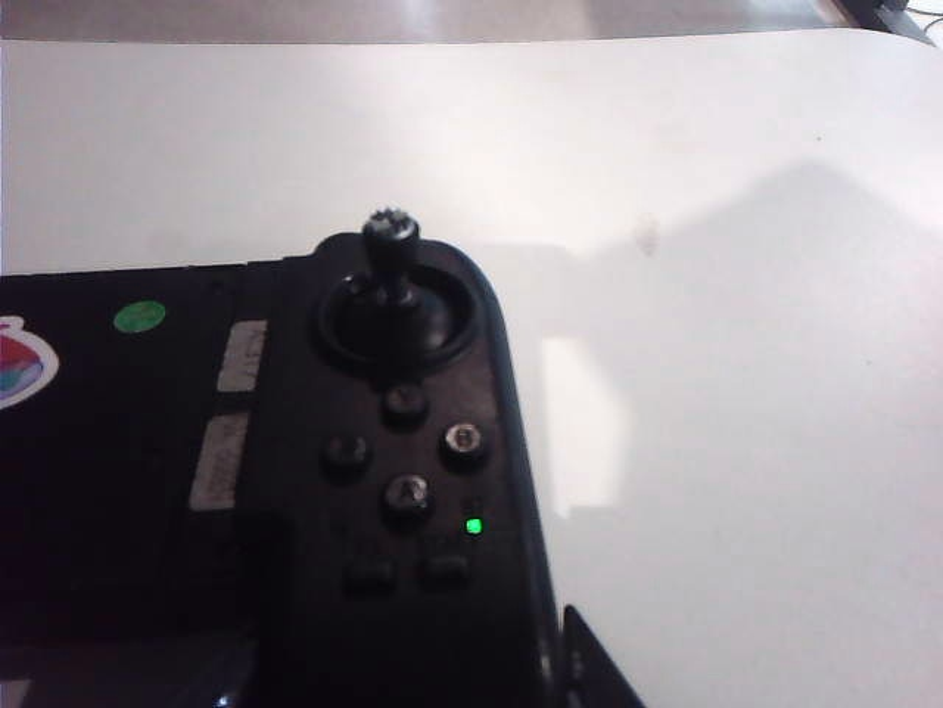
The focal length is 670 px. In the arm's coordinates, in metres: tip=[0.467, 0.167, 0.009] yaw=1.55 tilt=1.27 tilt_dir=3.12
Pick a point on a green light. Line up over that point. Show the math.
Green light: pixel (472, 525)
Spot straight below the gripper: (417, 612)
Gap right in the image ~ 0.008 m
Gap up in the image ~ 0.006 m
Image right, in the arm's axes = (cos(yaw), sin(yaw)) = (cos(1.55), sin(1.55)) = (0.021, 1.000)
Image up, in the arm's axes = (-sin(yaw), cos(yaw)) = (-1.000, 0.021)
Move = gap right * image right + gap up * image up = 0.008 * (0.021, 1.000) + 0.006 * (-1.000, 0.021) = (-0.006, 0.008) m
Goal = tip + move = (0.467, 0.167) + (-0.006, 0.008) = (0.461, 0.175) m
Distance to move = sqrt((-0.006)**2 + 0.008**2) = 0.010 m
Lined up before the move (within 0.02 m)? 0.010 < 0.02, so yes
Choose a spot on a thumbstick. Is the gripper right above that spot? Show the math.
Thumbstick: pixel (391, 244)
Spot straight below the gripper: (417, 612)
Gap right in the image ~ -0.007 m
Gap up in the image ~ 0.048 m
Image right, in the arm's axes = (cos(yaw), sin(yaw)) = (cos(1.55), sin(1.55)) = (0.021, 1.000)
Image up, in the arm's axes = (-sin(yaw), cos(yaw)) = (-1.000, 0.021)
Move = gap right * image right + gap up * image up = -0.007 * (0.021, 1.000) + 0.048 * (-1.000, 0.021) = (-0.048, -0.006) m
Goal = tip + move = (0.467, 0.167) + (-0.048, -0.006) = (0.419, 0.161) m
Distance to move = sqrt((-0.048)**2 + (-0.006)**2) = 0.048 m
Lined up (within 0.02 m)? 0.048 >= 0.02, so no
